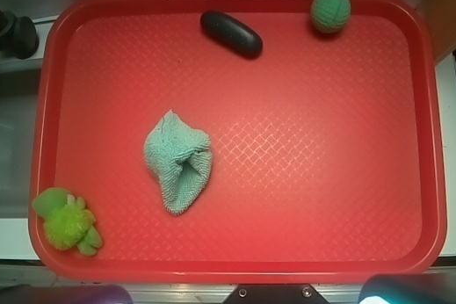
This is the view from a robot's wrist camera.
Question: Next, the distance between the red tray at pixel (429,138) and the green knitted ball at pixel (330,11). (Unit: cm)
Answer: ~15.8 cm

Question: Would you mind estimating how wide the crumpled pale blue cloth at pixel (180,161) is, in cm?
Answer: 6.9 cm

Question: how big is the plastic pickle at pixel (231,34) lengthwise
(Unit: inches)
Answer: I'd guess 2.9 in.

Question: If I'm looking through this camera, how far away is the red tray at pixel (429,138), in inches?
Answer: About 11.0 in.

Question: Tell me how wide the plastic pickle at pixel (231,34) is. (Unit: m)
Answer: Looks like 0.027 m.

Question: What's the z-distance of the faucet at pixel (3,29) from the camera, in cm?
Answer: Its depth is about 28.2 cm.

